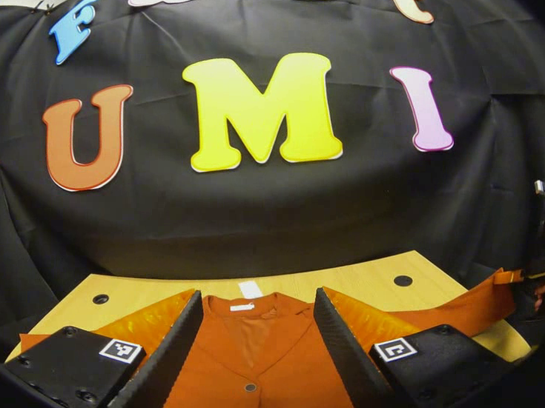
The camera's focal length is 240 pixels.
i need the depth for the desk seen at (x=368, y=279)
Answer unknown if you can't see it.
23.6in
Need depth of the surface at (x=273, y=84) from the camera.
19.5in
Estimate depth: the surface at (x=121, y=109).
18.3in
